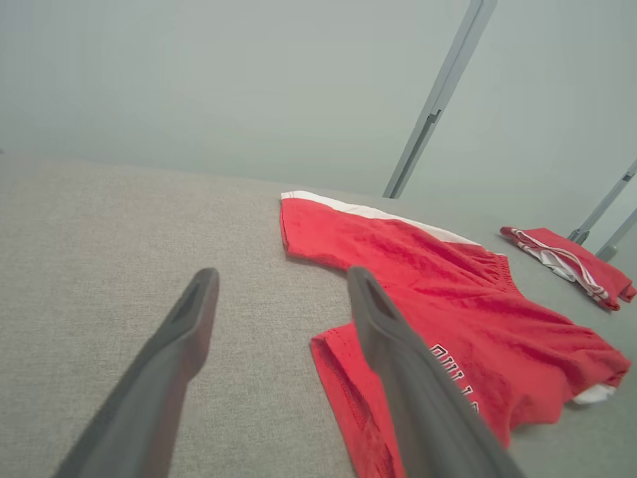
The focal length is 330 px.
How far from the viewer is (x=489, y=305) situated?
0.349m

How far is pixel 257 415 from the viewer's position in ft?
0.680

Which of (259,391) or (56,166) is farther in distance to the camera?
(56,166)

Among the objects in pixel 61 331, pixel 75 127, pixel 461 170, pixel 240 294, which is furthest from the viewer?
pixel 461 170

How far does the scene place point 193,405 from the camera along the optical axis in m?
0.197

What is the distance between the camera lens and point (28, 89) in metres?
0.510

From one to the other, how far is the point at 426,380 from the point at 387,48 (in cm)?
79.5

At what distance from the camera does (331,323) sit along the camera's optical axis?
11.22 inches

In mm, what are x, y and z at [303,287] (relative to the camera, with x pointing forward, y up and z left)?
(310, -46, 15)

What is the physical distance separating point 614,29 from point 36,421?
1349 millimetres

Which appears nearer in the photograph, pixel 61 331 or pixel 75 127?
pixel 61 331

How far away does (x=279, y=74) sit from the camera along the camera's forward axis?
26.11 inches

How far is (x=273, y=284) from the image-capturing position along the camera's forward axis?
29.9 centimetres

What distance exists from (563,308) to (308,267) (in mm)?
356

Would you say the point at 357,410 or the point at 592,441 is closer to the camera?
the point at 357,410

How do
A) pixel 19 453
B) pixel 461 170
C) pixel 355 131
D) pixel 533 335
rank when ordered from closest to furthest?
pixel 19 453 → pixel 533 335 → pixel 355 131 → pixel 461 170

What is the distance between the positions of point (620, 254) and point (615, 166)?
1.013 feet

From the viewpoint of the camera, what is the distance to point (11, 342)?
18.5cm

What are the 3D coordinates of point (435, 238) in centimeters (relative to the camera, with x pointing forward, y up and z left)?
(42.9, 0.0, -14.6)

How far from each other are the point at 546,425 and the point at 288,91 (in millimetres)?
670

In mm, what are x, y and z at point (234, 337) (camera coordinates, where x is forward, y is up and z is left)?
(243, -74, 63)

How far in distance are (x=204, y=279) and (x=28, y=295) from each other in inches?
8.38

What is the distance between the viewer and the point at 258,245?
1.120 feet
